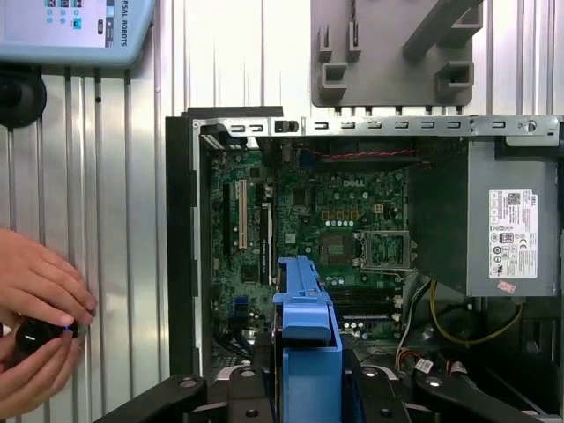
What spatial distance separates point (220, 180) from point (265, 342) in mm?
324

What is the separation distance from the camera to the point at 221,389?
0.110 m

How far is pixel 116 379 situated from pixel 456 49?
2.069ft

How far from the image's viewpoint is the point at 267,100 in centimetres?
46.1

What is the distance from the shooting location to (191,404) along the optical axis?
102mm

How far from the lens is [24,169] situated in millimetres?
466

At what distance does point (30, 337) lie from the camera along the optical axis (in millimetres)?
417

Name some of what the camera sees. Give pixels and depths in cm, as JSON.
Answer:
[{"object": "disk", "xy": [307, 326], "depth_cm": 12.7}, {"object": "green motherboard", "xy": [352, 220], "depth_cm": 44.2}, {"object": "power supply", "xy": [510, 233], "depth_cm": 30.3}]

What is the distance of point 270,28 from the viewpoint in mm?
458

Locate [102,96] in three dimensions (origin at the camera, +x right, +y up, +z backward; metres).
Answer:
(-0.236, 0.159, -0.463)

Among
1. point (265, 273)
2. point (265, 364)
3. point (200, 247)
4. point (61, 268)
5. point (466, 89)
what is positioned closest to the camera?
point (265, 364)

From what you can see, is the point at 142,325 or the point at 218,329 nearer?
the point at 218,329

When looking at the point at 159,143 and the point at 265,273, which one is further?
the point at 159,143

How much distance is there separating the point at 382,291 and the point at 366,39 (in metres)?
0.325

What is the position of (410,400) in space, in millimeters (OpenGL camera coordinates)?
(42, -59, -110)

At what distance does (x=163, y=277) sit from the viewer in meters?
0.469

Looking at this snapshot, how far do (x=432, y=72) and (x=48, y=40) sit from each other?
1.604 feet

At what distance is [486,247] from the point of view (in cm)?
30.4
